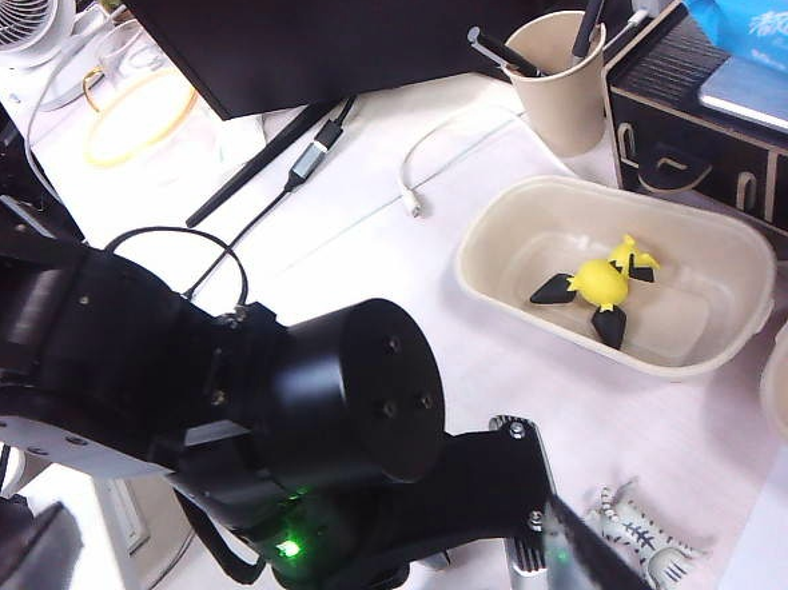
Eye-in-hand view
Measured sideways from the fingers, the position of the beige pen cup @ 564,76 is 13.9 cm right.
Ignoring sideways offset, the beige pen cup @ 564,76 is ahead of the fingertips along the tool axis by 37.8 cm.
